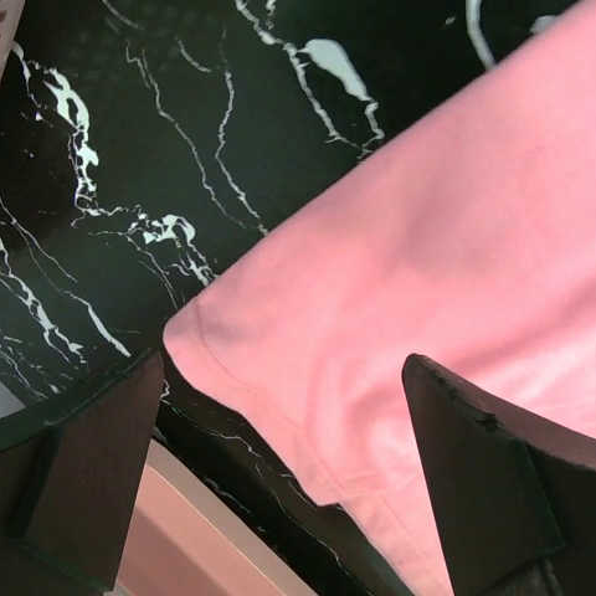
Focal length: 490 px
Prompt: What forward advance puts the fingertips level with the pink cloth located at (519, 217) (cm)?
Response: 4.0 cm.

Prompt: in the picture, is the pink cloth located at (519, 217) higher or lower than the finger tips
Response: Higher.

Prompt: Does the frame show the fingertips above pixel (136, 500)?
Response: Yes.

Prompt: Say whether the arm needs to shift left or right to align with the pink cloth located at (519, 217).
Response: Right.

